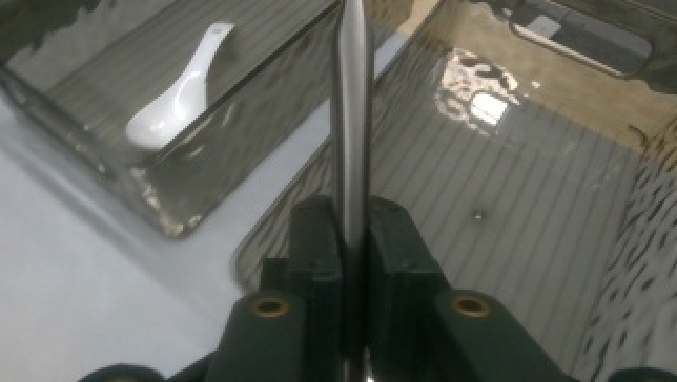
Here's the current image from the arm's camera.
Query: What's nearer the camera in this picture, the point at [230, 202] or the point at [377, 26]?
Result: the point at [230, 202]
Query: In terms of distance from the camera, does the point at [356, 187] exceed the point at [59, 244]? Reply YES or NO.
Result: NO
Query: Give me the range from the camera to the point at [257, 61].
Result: 323 millimeters
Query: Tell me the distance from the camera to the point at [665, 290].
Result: 203 millimeters
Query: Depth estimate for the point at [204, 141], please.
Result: 210 millimeters
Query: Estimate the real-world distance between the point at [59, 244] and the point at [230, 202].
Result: 96 millimeters
